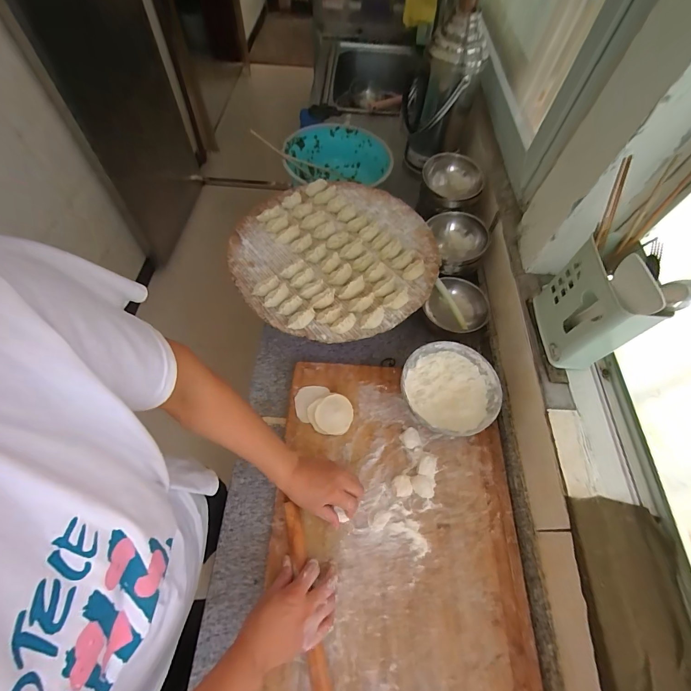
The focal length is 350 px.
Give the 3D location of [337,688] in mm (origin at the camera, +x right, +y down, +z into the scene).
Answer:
(-11, 453, 459)

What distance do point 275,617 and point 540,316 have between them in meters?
0.586

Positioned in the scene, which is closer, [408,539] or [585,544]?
[585,544]

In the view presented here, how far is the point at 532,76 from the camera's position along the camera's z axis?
80.6 cm

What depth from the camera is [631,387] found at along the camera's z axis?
52.7 centimetres

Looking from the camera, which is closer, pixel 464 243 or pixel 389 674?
pixel 389 674

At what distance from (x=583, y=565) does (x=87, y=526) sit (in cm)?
54.0

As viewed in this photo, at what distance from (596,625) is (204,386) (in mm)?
549

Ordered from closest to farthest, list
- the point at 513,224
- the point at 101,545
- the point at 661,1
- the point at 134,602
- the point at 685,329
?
the point at 101,545
the point at 134,602
the point at 661,1
the point at 685,329
the point at 513,224

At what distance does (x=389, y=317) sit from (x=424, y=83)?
2.083ft

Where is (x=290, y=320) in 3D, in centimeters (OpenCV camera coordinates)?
(-9.6, -4.4, 60.6)

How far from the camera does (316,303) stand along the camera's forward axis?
62.5 cm

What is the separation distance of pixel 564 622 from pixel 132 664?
0.540m

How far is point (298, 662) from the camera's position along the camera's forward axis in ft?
1.548

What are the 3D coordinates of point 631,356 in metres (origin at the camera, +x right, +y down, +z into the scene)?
(0.438, 0.017, 0.533)

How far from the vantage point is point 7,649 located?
193mm

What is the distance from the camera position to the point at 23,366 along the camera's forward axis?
0.208m

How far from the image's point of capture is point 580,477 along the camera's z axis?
1.570 feet

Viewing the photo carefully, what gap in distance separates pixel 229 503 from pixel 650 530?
1.979ft

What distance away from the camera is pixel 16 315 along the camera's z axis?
0.196 m

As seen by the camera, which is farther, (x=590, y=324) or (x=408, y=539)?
(x=408, y=539)

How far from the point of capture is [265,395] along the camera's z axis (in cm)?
68.0

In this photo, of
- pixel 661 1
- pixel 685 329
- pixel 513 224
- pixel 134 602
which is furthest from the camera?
pixel 513 224
